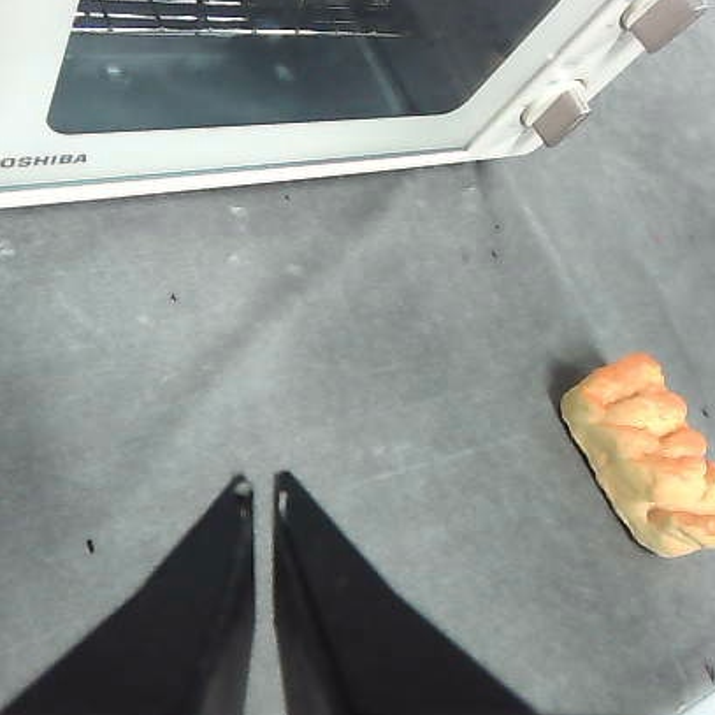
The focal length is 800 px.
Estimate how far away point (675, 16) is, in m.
0.380
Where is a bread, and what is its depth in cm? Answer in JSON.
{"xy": [670, 494], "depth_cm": 39.8}
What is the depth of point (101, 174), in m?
0.356
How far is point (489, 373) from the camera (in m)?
0.442
